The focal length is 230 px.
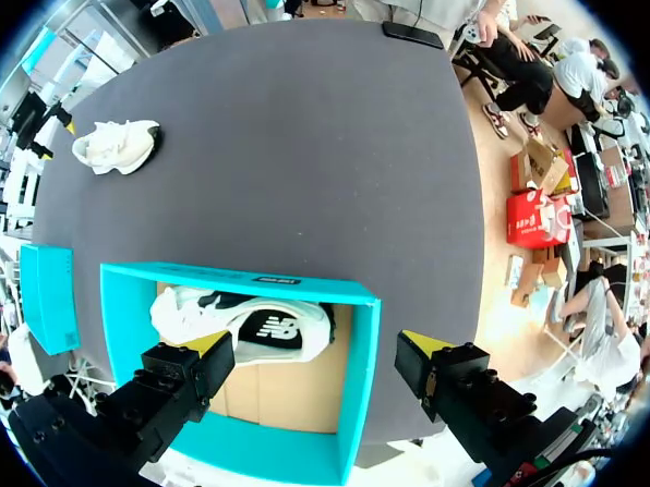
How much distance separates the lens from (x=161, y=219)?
1.162ft

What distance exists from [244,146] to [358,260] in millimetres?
273

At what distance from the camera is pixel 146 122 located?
0.30 m

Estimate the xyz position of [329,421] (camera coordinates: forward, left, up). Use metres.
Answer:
(0.321, -0.012, -0.315)

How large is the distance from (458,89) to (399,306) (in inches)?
19.01

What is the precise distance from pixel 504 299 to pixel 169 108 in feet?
5.68

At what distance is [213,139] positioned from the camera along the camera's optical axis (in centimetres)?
36.2

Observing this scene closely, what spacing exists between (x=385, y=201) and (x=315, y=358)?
0.897 feet

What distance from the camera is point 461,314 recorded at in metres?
0.34

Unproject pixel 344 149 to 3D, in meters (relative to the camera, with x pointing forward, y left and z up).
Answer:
(0.358, -0.032, 0.155)

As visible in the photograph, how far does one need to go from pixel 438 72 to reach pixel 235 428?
0.84 m

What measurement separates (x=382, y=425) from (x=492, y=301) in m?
1.15

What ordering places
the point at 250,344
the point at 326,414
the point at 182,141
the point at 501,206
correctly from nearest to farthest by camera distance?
the point at 250,344, the point at 326,414, the point at 182,141, the point at 501,206

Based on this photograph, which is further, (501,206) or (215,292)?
(501,206)

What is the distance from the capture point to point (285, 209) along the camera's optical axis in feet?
1.16

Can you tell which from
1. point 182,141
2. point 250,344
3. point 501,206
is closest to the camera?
point 250,344

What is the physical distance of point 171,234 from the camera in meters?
0.35

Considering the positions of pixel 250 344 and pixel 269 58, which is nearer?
pixel 250 344

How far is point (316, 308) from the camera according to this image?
27.1cm

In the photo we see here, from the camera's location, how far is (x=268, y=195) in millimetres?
354

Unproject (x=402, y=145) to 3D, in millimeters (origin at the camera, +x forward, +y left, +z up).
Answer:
(358, -136, 170)

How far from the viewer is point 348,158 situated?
0.36m

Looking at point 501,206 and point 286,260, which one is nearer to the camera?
point 286,260
